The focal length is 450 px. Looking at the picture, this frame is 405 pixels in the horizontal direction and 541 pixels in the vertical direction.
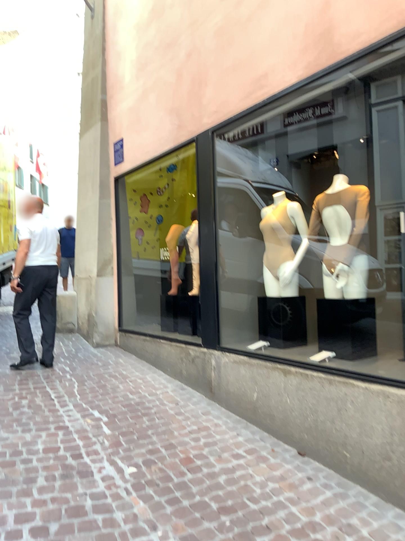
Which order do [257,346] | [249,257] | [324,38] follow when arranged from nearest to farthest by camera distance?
[324,38]
[257,346]
[249,257]

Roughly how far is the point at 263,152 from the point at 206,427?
237 centimetres

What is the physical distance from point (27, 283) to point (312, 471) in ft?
9.96

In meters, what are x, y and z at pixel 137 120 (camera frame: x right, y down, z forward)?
(-0.71, -1.59, 4.79)

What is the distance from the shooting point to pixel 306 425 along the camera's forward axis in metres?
2.84

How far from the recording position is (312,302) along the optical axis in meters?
3.90

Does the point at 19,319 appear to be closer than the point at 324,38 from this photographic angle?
No

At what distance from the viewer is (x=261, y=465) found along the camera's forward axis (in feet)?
8.88

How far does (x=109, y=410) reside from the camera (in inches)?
135

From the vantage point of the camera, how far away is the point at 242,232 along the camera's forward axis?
12.6 ft

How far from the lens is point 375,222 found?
3.30 metres

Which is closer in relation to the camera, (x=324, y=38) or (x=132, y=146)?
(x=324, y=38)

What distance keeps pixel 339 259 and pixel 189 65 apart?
7.26 ft

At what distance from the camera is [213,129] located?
3.60 m

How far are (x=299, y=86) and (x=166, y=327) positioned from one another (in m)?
2.49

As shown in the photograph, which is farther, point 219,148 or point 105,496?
point 219,148

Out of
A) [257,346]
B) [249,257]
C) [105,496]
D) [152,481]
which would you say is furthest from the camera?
[249,257]

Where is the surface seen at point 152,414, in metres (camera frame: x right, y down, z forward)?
(-0.39, 1.10, 3.38)

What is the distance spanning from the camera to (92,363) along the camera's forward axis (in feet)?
14.9

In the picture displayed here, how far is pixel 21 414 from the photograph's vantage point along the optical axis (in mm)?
3285

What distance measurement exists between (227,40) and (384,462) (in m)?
3.09

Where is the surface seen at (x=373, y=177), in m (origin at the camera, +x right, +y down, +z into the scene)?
(1.25, -0.67, 3.30)

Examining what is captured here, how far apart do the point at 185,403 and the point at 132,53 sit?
12.3ft
